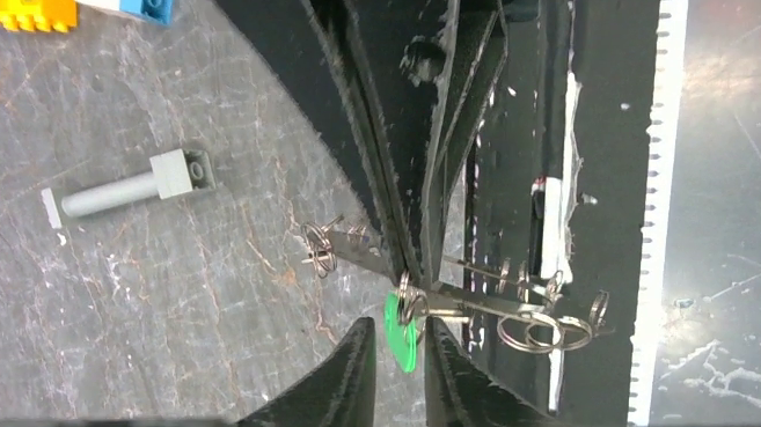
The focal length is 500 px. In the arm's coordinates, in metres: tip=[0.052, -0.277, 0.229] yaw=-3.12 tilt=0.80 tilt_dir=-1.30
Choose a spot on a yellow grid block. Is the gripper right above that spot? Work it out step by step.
Yellow grid block: at (23, 7)
Where the gripper would land: (404, 320)
Offset right in the image ≈ -0.341 m
Offset up in the image ≈ 0.187 m
Image right, in the arm's axes = (cos(yaw), sin(yaw)) = (cos(-3.12), sin(-3.12)) = (-1.000, -0.022)
Image up, in the arm's axes = (-sin(yaw), cos(yaw)) = (0.022, -1.000)
Move = offset right × image right + offset up × image up = -0.341 × (-1.000, -0.022) + 0.187 × (0.022, -1.000) = (0.345, -0.179) m
New position = tip + move = (0.052, -0.277) + (0.345, -0.179) = (0.397, -0.456) m
Distance to move = √(0.345² + (-0.179)²) = 0.389 m
Lined up (within 0.02 m)? 0.389 ≥ 0.02, so no
